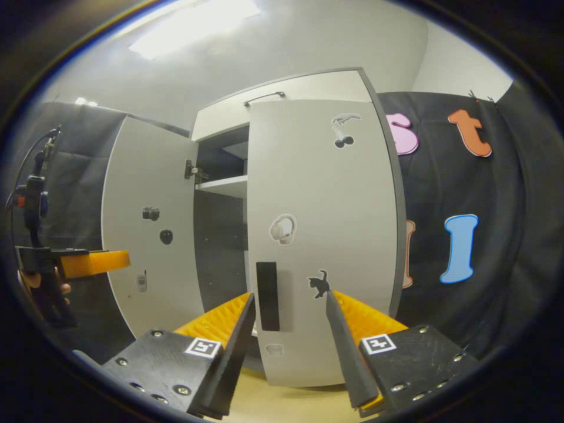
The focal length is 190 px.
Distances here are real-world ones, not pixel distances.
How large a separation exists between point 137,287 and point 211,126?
0.51m

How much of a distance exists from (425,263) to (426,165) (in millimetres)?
403

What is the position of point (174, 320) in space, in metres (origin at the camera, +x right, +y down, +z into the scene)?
(-0.287, 0.322, 0.362)

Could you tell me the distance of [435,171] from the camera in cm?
50.3

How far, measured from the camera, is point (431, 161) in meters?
0.51

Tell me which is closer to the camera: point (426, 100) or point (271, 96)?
point (271, 96)

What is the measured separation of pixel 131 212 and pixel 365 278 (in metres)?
0.47

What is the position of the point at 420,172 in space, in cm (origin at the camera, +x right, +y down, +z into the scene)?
(49.7, -16.5, 53.9)

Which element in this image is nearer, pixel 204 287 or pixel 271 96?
pixel 271 96

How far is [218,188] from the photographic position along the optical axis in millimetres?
536

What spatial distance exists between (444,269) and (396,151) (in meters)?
0.55

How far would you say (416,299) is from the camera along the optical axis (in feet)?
1.66

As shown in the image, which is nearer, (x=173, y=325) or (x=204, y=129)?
(x=173, y=325)

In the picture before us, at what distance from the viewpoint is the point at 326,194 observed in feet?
0.93

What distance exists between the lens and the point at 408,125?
1.876 feet

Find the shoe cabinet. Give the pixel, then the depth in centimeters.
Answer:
[287, 94], 38.4 centimeters

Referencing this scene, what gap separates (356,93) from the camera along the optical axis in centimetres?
32.1

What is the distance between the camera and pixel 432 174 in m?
0.51
